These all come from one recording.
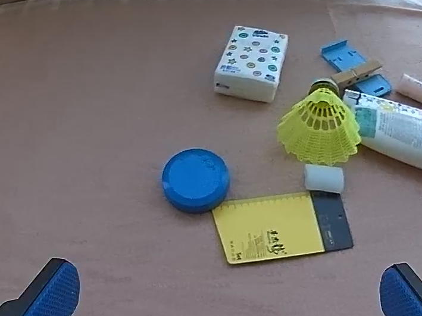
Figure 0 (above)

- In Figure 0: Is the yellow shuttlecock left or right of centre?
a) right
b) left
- a
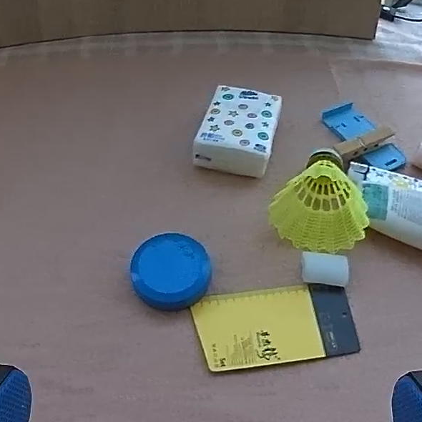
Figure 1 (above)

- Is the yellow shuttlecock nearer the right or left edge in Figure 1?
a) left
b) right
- b
